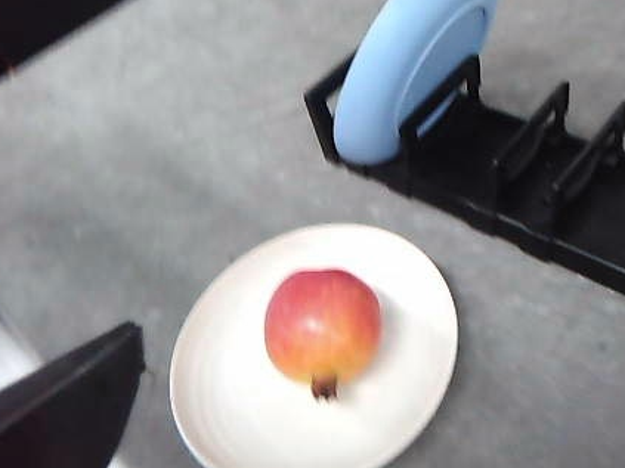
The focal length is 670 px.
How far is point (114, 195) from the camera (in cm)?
64.3
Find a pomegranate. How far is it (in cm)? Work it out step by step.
Pixel: (324, 316)
Edges: (286, 373), (358, 279)
Apparent span = √((358 - 286)² + (373 - 279)²) = 118 px
True span ≈ 7.3 cm
Distance = focal length · true span / apparent span = 670 · 7.3 / 118 = 41.4 cm
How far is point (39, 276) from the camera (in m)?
0.58
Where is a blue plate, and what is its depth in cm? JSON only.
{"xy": [435, 18], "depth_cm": 45.9}
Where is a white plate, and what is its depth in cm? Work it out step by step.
Pixel: (254, 427)
Edges: (184, 437), (443, 282)
Apparent span = √((443 - 184)² + (437 - 282)²) = 302 px
True span ≈ 20.0 cm
Distance = focal length · true span / apparent span = 670 · 20.0 / 302 = 44.4 cm
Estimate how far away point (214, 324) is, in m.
0.49
